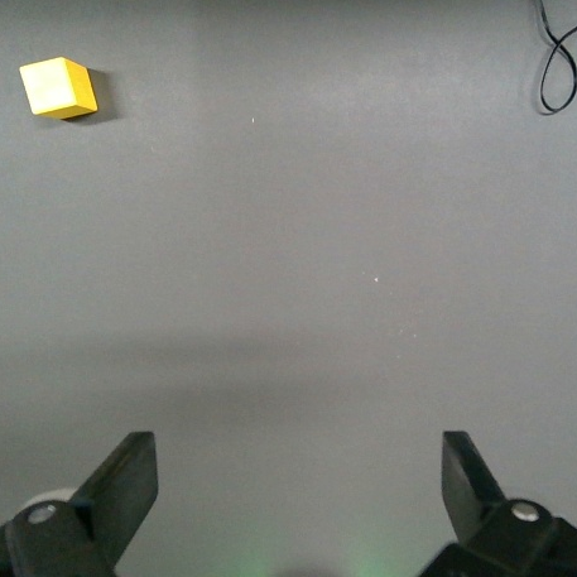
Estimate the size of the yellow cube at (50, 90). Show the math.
Physical size ≈ 6.6 cm
Endpoints: (27, 96), (90, 81)
Size in pixels = √((90 - 27)² + (96 - 81)²) = 65 px
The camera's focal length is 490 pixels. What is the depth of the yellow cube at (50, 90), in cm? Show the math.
Depth = focal length · physical size / size in pixels = 490 · 6.6 / 65 = 49.8 cm
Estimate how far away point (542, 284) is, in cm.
58.1
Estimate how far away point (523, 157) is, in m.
0.554
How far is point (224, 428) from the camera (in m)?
0.626
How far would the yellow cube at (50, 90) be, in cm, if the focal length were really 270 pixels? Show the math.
Depth = focal length · physical size / size in pixels = 270 · 6.6 / 65 = 27.4 cm
